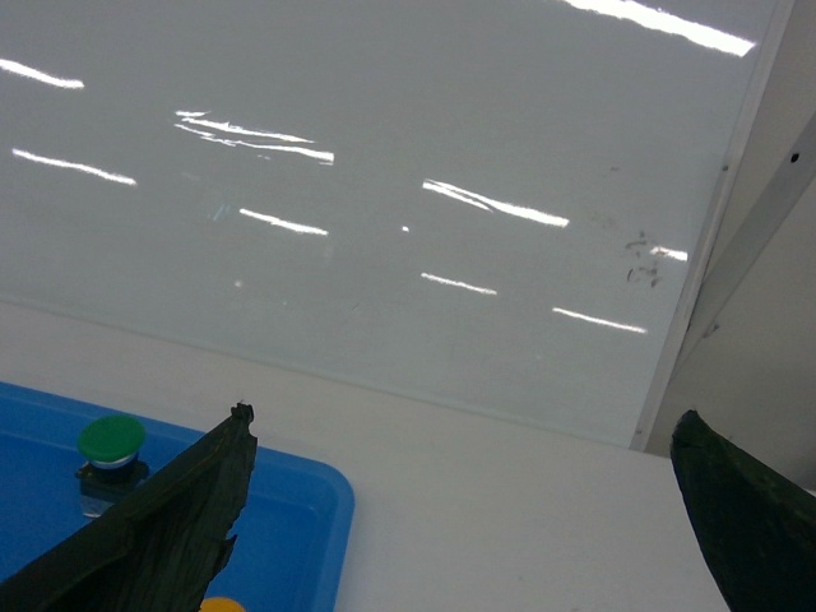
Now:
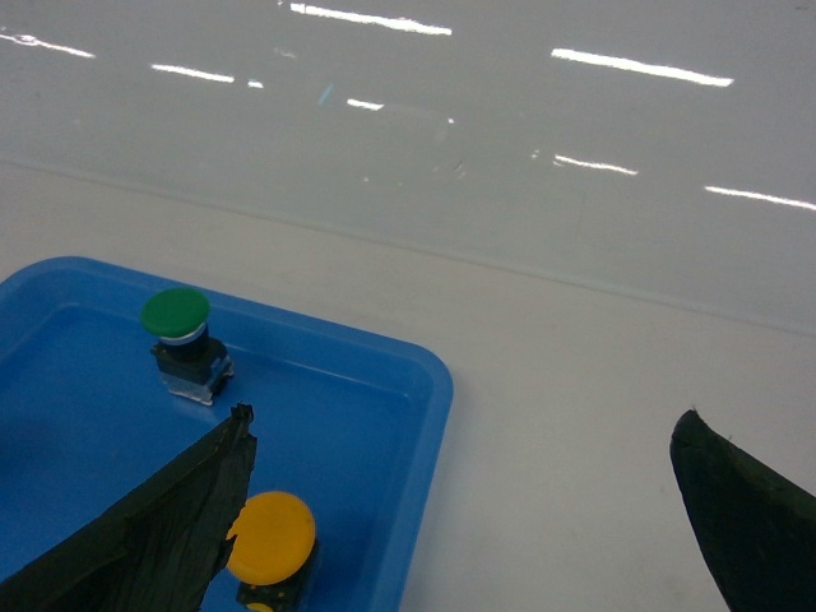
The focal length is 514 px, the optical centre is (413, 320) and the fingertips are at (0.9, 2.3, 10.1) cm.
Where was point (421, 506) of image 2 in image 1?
[332, 608]
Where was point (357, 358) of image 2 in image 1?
[269, 476]
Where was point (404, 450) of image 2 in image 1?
[313, 560]
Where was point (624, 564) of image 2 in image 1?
out of view
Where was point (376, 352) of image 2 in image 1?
[288, 470]
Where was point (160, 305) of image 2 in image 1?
[98, 431]
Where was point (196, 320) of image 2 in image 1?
[134, 445]
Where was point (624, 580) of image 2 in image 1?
out of view
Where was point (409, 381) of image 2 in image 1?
[316, 496]
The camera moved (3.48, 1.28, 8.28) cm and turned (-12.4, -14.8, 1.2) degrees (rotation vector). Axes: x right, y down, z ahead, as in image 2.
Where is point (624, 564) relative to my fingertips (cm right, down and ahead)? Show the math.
In image 1: out of view, so can't triangulate
Estimated depth ≈ 29.5 cm
Right of the camera = (x − centre x) × depth / focal length = (624 − 413) × 29.5 / 514 = 12.1 cm
Down from the camera = (y − centre y) × depth / focal length = (564 − 320) × 29.5 / 514 = 14.0 cm
Offset = (right, down, depth) − fingertips = (12.1, 14.0, 29.5) − (0.9, 2.3, 10.1) = (11.2, 11.7, 19.4) cm
Between the fingers? no
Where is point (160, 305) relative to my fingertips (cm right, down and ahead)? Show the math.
In image 1: (98, 431)
Lens distortion: small
Without the rotation = (98, 431) rotated by (12.4, 14.8, -1.2) degrees = (265, 316)
Parallax in x = 265 − 160 = 105 px
Pixels from centre = 265 − 413 = -148 px
Depth = (focal length × move right − pixels from centre × move ahead) / parallax = (514 × 3.48 − (-148) × 8.28) / 105 = (1788.72 − (-1225.44)) / 105 = 3014.16 / 105 = 28.7 cm
Right of the camera = (x − centre x) × depth / focal length = (160 − 413) × 28.7 / 514 = -14.1 cm
Down from the camera = (y − centre y) × depth / focal length = (305 − 320) × 28.7 / 514 = -0.8 cm
Offset = (right, down, depth) − fingertips = (-14.1, -0.8, 28.7) − (0.9, 2.3, 10.1) = (-15.0, -3.1, 18.6) cm
Between the fingers? no
